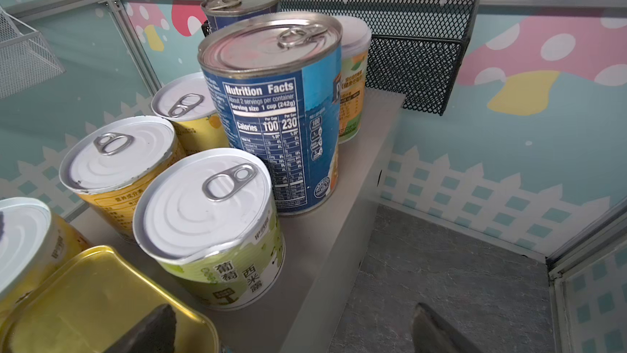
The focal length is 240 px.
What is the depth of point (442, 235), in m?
0.553
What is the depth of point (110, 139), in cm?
18.1
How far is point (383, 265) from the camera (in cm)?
51.9
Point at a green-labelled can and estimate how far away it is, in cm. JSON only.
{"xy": [214, 223], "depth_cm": 12.3}
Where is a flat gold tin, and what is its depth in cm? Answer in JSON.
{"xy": [94, 314], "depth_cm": 10.9}
